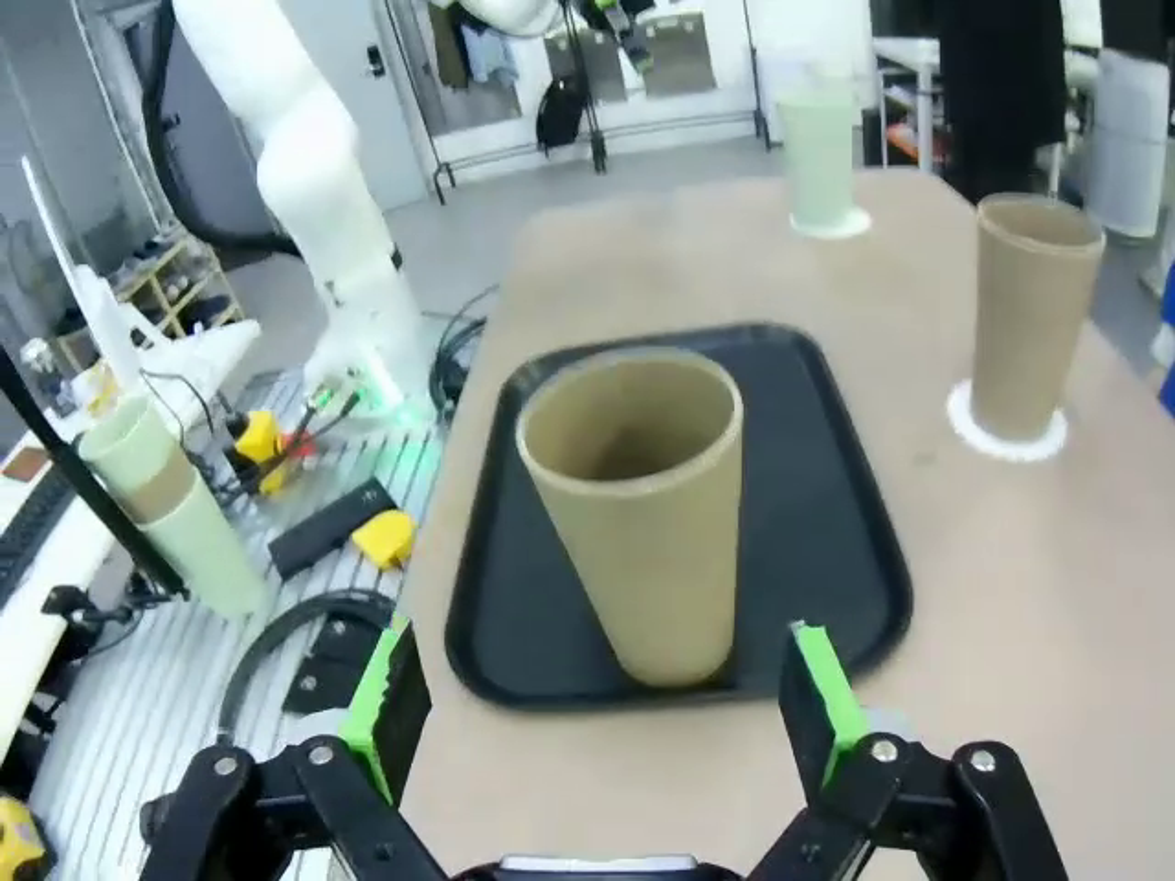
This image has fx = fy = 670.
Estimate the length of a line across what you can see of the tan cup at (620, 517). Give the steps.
True size ≈ 7.3 cm
Opposite edges: (551, 517), (737, 517)
Size in pixels = 737 - 551 = 186 px
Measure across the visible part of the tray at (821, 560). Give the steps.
True size ≈ 26.1 cm
Opposite edges: (465, 544), (879, 496)
Size in pixels = sqrt((879 - 465)^2 + (544 - 496)^2) = 417 px
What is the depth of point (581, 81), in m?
3.284
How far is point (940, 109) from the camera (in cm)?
228.7
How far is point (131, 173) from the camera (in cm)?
275.9
